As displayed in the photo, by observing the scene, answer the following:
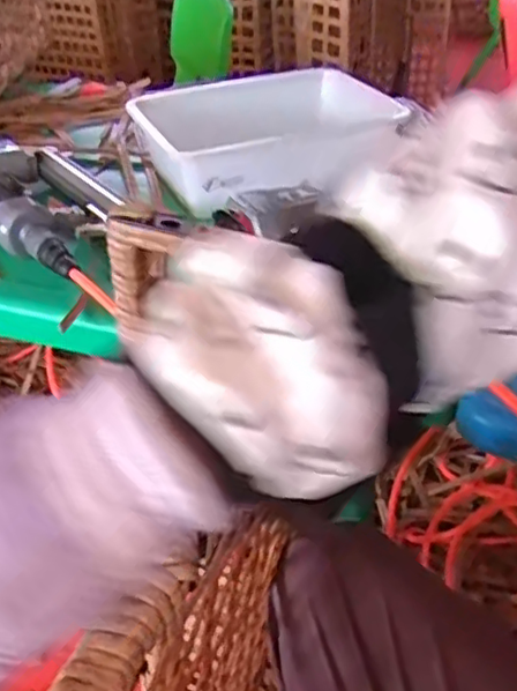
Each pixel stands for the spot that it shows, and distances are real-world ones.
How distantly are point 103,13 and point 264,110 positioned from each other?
1.49 meters

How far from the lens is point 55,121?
103.2cm

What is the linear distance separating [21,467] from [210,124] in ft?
2.53

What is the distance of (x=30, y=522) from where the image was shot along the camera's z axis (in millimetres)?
157

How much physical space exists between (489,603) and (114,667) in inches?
30.33

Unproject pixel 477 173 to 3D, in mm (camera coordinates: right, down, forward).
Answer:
(57, -44, 189)

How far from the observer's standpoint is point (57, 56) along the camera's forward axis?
2075mm

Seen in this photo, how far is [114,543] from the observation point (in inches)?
6.36

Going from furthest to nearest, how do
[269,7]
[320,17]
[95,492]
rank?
[269,7] → [320,17] → [95,492]

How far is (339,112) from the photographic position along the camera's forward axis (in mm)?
876

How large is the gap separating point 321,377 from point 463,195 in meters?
0.06

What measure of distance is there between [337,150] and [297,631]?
0.51 m

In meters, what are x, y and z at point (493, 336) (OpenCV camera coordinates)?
(0.069, -0.002, 0.210)

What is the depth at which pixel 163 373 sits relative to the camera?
16.7 cm

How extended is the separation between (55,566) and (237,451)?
1.93 inches

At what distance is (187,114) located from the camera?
864mm

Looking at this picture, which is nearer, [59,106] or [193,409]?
[193,409]

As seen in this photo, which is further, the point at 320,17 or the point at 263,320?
the point at 320,17

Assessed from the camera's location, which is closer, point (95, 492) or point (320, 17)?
point (95, 492)

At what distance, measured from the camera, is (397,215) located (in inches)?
7.66

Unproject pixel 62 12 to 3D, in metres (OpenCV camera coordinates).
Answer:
(-0.533, -0.904, 2.017)

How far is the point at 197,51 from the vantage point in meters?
1.57

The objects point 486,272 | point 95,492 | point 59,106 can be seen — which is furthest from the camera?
point 59,106
